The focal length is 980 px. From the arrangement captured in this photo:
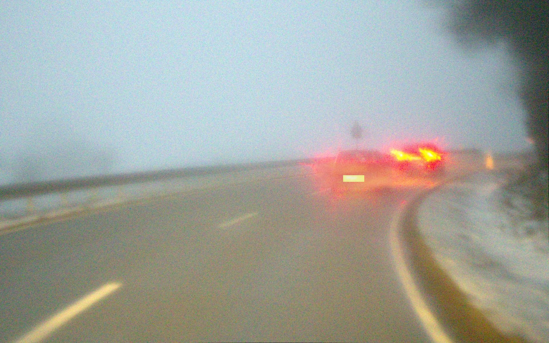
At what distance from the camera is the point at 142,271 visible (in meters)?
12.0

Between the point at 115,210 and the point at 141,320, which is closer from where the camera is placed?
the point at 141,320

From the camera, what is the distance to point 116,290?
1029cm

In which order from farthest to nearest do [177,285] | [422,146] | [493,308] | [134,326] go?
[422,146], [177,285], [493,308], [134,326]

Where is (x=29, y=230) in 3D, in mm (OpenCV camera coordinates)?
(-4297, 1094, 17278)

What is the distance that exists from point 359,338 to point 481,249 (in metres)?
8.80

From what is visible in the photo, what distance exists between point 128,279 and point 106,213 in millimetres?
10658

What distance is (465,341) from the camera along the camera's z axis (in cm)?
801

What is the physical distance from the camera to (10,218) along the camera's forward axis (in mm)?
18667

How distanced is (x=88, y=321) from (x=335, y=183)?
70.8 ft

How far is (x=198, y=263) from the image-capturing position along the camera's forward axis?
42.8 ft

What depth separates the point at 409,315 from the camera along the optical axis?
30.4ft

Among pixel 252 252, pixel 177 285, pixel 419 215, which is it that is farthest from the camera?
pixel 419 215

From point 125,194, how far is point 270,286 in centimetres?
1625

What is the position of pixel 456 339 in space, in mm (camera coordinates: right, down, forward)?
(1514, 1403, 8070)

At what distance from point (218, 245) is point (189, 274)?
2.72 metres

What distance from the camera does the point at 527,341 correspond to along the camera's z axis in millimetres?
7736

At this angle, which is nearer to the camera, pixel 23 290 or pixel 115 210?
pixel 23 290

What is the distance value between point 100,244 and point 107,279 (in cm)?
375

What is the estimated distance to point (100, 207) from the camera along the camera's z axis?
22.3 metres

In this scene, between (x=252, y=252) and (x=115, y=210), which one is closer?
(x=252, y=252)

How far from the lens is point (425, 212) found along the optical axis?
2252 cm

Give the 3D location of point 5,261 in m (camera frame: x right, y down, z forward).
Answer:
(-3.53, 1.22, 12.91)
